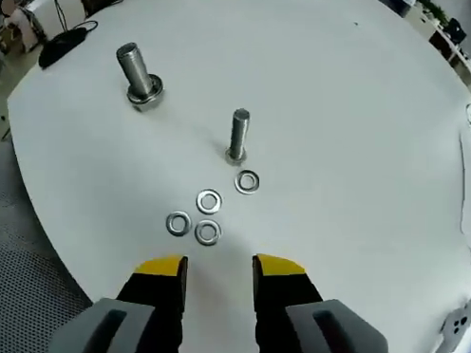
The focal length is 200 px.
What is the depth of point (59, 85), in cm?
21.6
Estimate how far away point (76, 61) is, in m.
0.23
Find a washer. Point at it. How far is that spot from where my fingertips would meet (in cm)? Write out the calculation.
Where the fingertips would meet: pixel (229, 250), depth ≈ 12.8 cm
Washer: pixel (208, 193), depth ≈ 15.3 cm
Ahead = object depth − fingertip depth = 15.3 − 12.8 = 2.5 cm
Right of the fingertips ≈ -1.4 cm
Down from the fingertips ≈ -3.6 cm
Straight-line distance = √(ahead² + right² + down²) = √(2.5² + (-1.4)² + (-3.6)²) = 4.6 cm
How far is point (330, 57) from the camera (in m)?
0.20
